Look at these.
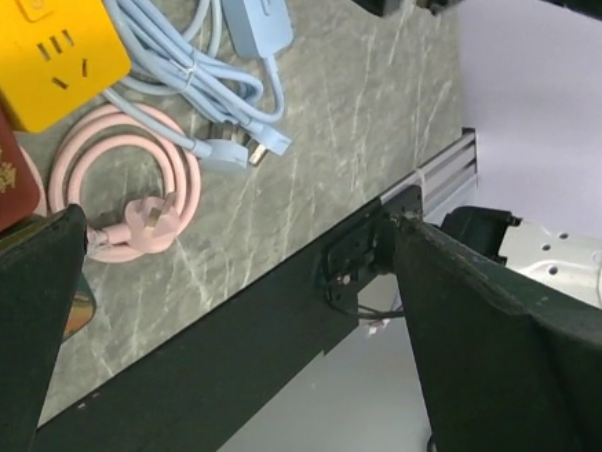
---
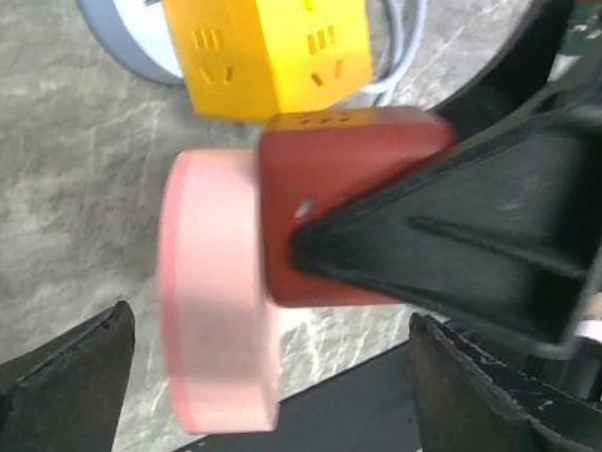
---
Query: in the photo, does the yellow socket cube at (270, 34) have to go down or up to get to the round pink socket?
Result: down
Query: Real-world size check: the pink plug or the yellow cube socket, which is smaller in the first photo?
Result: the pink plug
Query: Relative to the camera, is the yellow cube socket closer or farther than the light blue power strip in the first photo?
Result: closer
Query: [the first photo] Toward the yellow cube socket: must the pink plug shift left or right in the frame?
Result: left
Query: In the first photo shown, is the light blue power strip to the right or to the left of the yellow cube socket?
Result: right
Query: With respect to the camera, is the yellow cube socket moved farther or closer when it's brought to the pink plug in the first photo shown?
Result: farther
